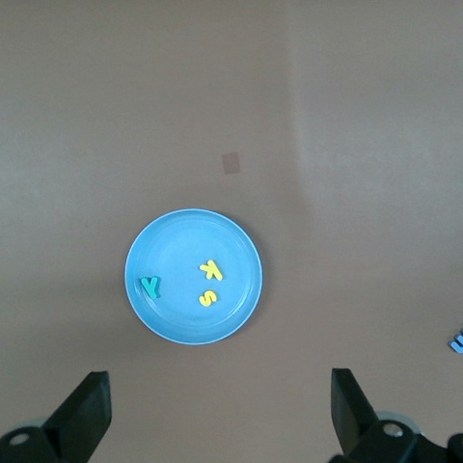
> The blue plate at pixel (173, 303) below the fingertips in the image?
No
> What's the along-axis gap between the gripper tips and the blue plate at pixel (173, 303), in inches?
15.4 inches
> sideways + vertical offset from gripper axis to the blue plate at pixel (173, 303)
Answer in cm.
Left 10.0 centimetres and down 7.4 centimetres
